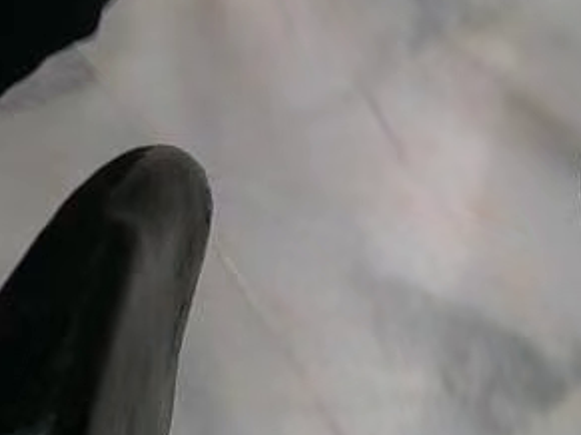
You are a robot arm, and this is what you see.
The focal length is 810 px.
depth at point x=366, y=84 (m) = 0.74
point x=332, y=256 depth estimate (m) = 0.70
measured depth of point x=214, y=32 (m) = 0.74
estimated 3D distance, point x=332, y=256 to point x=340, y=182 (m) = 0.07
